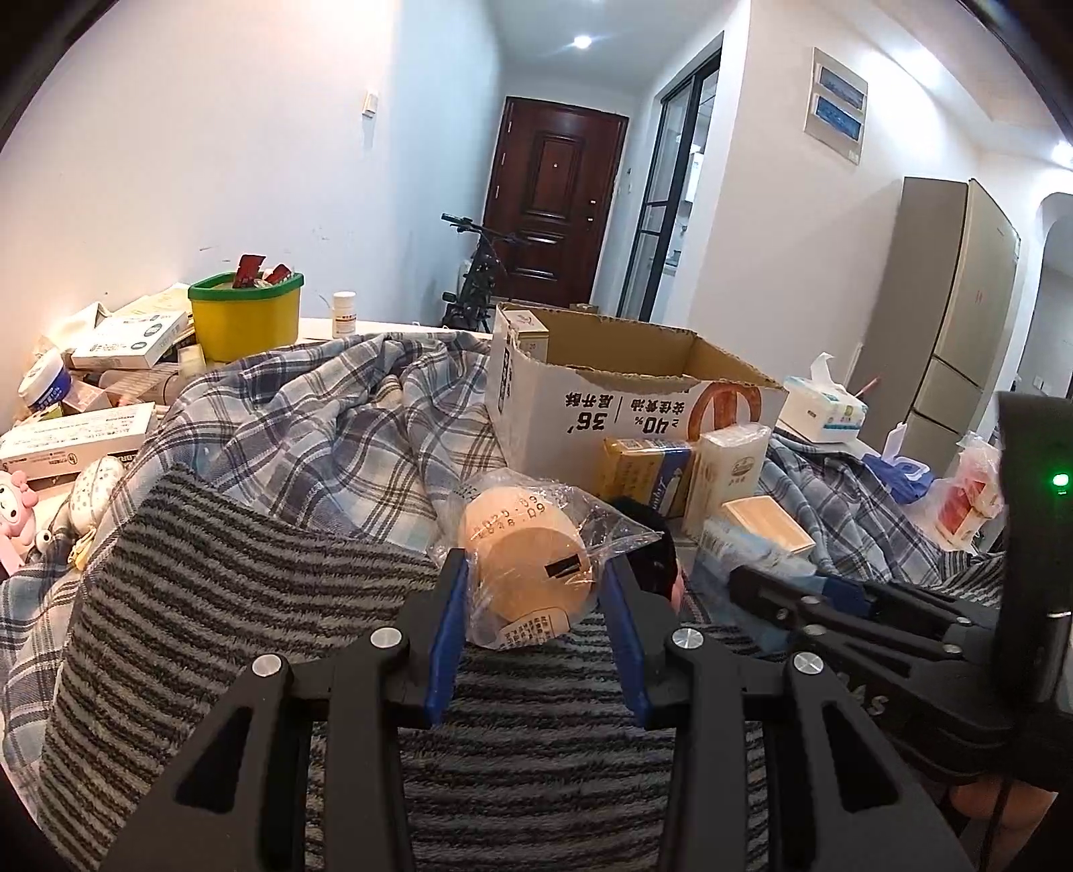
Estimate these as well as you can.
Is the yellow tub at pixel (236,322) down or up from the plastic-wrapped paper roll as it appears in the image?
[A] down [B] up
[B] up
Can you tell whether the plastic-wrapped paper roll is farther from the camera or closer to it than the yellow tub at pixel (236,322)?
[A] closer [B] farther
[A] closer
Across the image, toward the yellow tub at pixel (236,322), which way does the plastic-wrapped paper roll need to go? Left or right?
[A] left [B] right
[A] left
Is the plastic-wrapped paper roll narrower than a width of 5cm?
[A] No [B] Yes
[B] Yes
